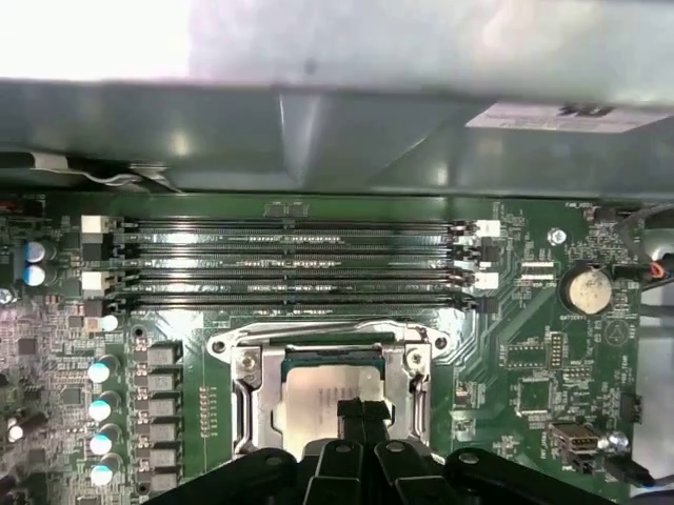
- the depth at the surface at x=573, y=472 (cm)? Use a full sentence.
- From where the picture was taken, the surface at x=573, y=472 is about 19.5 cm away.
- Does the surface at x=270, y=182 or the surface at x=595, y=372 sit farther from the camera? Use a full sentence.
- Of the surface at x=270, y=182 and the surface at x=595, y=372, the one with the larger depth is the surface at x=595, y=372.
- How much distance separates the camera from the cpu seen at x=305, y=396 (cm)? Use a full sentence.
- The cpu seen at x=305, y=396 is at a depth of 17.1 cm.
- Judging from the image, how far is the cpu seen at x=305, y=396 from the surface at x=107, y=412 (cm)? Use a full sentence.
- The segment joining the cpu seen at x=305, y=396 and the surface at x=107, y=412 has a length of 7.8 cm.
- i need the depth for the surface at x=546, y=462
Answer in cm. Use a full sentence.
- The surface at x=546, y=462 lies at roughly 19.3 cm from the camera.
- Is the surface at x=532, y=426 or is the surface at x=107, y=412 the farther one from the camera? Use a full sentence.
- Comparing the surface at x=532, y=426 with the surface at x=107, y=412, the object at greater depth is the surface at x=532, y=426.
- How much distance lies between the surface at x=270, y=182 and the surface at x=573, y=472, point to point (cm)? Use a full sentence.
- The distance of the surface at x=270, y=182 from the surface at x=573, y=472 is about 19.3 cm.
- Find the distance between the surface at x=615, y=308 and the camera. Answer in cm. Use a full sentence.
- Along the camera's viewing axis, the surface at x=615, y=308 is 19.2 cm out.
